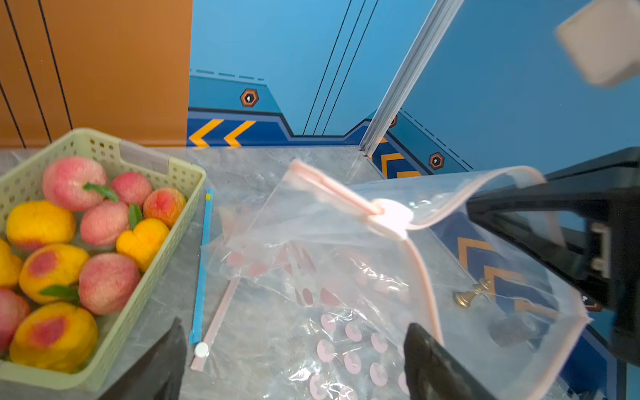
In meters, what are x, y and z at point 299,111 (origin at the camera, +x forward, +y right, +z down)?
(0.693, -0.059, -0.227)

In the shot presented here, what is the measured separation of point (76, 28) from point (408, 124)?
78.7 cm

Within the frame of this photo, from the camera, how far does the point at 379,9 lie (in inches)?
23.89

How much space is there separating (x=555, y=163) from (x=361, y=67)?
0.468 metres

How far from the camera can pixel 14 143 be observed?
41.0 cm

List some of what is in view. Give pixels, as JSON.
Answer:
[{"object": "zip-top bag", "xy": [336, 245]}]

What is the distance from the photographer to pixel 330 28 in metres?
0.578

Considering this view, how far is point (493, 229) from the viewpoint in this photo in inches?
7.32

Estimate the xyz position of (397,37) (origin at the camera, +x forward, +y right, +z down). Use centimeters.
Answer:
(69.2, 20.2, -40.3)

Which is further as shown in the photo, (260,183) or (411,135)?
(411,135)

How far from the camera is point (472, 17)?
0.643 m

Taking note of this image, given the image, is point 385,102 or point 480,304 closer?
point 480,304

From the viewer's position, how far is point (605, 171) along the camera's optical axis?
5.54 inches

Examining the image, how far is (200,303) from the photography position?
356 mm

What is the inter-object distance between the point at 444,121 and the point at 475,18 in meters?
0.227

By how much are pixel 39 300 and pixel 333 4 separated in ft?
2.159

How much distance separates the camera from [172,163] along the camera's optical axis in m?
0.402

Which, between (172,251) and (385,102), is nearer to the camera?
(172,251)
